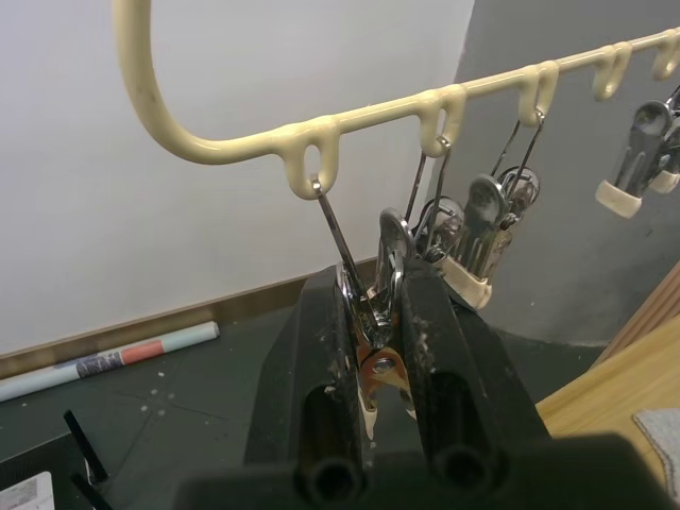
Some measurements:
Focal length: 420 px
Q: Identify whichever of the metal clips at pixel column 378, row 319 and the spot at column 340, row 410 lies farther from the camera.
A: metal clips at pixel column 378, row 319
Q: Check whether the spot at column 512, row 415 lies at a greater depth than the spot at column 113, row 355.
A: No
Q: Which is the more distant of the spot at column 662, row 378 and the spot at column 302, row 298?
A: spot at column 662, row 378
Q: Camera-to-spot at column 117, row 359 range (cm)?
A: 93.6
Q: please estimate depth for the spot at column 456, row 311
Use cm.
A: 7.7
